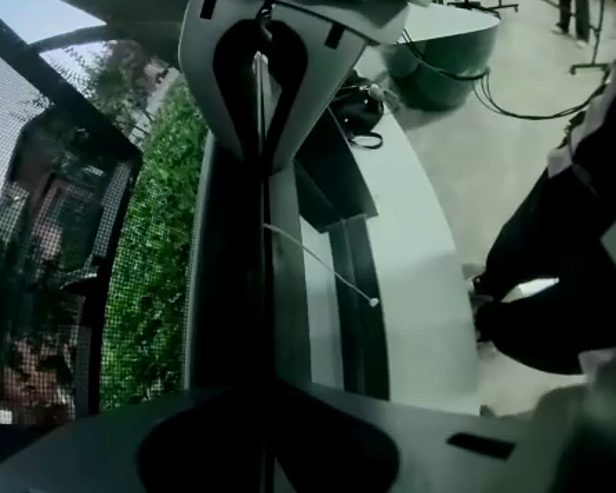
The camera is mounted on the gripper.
From where the picture was taken, the shared screen bar near (228, 263) is about 120 millimetres away.
From where the picture was taken, the point at (387, 337) is about 640 millimetres away.
The point at (419, 271) lies at roughly 671 millimetres from the camera.
Comparing the point at (424, 271) and the point at (439, 160), the smaller distance from the camera belongs to the point at (424, 271).
For the point at (363, 228) versus the point at (408, 290), closer to the camera is the point at (408, 290).
The actual distance between the point at (408, 290) and the shared screen bar near (228, 263) is close to 674 millimetres.
The point at (391, 205) is at a depth of 769 millimetres.
